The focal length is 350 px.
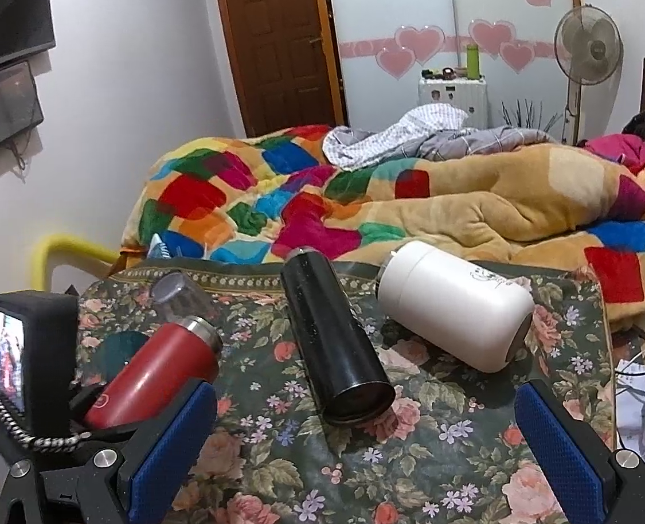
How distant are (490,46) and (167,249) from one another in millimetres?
1919

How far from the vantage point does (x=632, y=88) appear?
102.0cm

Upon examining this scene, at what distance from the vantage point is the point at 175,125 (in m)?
1.982

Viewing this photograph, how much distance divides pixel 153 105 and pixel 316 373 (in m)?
2.043

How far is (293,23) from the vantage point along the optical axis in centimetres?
218.0

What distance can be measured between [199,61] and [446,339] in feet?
8.639

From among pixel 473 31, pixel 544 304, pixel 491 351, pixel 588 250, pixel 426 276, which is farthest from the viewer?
pixel 473 31

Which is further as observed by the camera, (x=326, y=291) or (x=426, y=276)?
(x=326, y=291)

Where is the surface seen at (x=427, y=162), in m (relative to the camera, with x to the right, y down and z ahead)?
(0.227, -0.223, 0.740)

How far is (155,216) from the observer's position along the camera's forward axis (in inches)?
30.53

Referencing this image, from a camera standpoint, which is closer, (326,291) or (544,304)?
(326,291)

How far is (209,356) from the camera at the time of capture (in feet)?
0.762

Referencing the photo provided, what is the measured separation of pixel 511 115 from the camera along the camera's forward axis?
5.698 feet

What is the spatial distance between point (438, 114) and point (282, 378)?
88.2 centimetres

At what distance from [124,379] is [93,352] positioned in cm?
36.3

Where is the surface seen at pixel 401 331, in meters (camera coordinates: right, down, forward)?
(0.078, 0.069, 0.342)

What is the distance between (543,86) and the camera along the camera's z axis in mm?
1585

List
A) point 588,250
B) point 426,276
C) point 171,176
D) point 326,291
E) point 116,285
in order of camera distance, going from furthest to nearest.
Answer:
point 171,176 → point 116,285 → point 588,250 → point 326,291 → point 426,276

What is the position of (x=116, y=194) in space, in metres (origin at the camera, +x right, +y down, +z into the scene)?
(-1.016, -0.339, 1.511)

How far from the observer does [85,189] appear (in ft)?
4.268

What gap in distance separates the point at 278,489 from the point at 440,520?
0.128 meters

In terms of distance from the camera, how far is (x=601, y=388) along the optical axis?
10.77 inches

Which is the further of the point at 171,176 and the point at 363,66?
the point at 363,66
